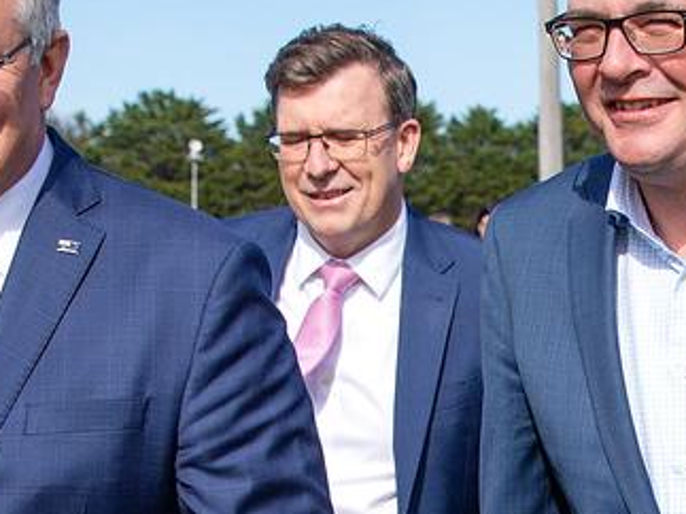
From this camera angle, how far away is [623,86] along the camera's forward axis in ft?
8.83

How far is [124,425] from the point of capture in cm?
258

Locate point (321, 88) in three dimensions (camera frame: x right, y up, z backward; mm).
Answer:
(-64, 505, -4776)

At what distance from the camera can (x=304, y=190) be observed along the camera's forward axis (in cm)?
468

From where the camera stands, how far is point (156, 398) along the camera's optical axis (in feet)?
8.55

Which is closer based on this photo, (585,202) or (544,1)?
(585,202)

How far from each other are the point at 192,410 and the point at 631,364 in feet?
2.60

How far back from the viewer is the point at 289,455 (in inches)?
106

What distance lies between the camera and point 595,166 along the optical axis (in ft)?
10.1

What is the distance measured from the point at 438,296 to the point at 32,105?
204cm

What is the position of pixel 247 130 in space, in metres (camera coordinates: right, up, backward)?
(-3.85, 5.10, -64.29)

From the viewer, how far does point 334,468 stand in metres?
4.41

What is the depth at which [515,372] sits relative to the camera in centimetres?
301

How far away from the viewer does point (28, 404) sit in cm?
256

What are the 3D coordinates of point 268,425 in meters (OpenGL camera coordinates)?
(-0.12, -0.28, -2.67)

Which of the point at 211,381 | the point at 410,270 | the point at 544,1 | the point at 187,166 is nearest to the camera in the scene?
the point at 211,381

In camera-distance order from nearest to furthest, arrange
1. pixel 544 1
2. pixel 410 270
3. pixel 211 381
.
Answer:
pixel 211 381
pixel 410 270
pixel 544 1

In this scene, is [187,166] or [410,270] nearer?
[410,270]

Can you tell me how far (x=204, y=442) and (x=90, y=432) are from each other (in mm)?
186

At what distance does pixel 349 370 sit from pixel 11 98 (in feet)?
6.79

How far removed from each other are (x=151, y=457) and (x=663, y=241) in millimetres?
1003

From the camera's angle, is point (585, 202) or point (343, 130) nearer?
point (585, 202)

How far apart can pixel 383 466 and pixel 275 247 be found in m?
0.84
